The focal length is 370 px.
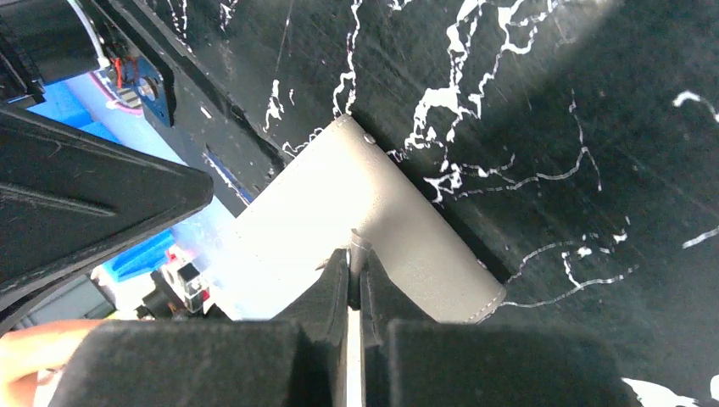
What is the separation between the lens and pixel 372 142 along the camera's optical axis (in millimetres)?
161

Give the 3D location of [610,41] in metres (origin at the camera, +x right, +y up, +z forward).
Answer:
(0.062, 0.041, 0.091)

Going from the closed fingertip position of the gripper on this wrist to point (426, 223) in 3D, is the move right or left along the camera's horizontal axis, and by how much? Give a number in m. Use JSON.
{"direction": "right", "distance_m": 0.030}

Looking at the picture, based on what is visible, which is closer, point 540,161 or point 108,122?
point 540,161

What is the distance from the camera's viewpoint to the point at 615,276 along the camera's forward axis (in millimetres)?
125

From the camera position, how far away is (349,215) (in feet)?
0.512

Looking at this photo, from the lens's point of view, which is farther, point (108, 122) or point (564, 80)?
point (108, 122)

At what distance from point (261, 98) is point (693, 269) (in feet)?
0.669

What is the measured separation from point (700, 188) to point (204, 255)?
1.895 ft

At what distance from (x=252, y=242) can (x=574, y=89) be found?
13.5 centimetres

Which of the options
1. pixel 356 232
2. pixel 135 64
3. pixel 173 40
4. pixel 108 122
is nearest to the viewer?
pixel 356 232

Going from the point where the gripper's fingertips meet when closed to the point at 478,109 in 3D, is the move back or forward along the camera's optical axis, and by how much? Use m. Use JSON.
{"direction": "back", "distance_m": 0.024}

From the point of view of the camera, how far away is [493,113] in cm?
12.2

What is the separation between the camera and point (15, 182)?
0.114 m

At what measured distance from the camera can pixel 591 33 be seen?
0.303ft

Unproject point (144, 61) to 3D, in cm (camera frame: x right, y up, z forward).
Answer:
(-16.9, 11.4, 28.5)

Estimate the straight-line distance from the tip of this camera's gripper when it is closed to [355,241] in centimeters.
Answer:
0.5

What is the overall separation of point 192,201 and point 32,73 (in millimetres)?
248

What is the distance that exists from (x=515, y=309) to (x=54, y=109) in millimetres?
632

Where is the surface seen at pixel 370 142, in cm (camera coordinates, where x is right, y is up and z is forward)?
(0.4, 2.8, 16.0)

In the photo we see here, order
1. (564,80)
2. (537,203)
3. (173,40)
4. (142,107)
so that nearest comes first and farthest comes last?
(564,80), (537,203), (173,40), (142,107)

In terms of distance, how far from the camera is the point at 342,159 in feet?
0.505

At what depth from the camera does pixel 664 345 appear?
5.02 inches

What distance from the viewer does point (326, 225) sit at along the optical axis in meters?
0.159

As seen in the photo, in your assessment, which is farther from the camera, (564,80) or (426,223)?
(426,223)

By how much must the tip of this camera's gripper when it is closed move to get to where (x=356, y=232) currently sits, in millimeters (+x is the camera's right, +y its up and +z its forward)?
(0, 8, 6)

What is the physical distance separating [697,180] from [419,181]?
92 mm
